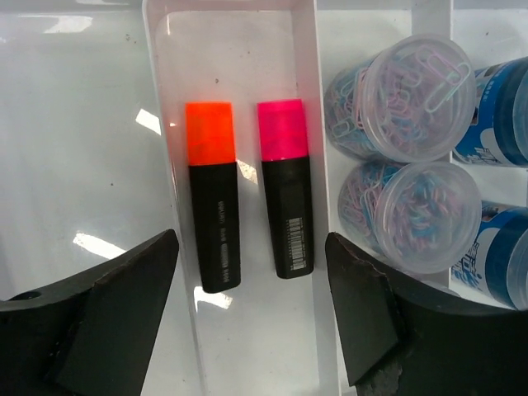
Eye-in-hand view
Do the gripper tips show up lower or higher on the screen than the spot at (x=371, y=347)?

higher

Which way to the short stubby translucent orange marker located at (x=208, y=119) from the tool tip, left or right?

left

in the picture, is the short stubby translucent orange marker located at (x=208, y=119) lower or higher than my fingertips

higher

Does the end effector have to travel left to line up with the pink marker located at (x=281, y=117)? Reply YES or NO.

NO

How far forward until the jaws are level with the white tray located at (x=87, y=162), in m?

0.04

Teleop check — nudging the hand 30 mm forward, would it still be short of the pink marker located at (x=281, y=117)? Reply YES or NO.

YES

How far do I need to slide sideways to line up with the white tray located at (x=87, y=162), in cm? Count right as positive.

-9

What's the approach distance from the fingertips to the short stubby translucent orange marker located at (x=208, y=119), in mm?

55

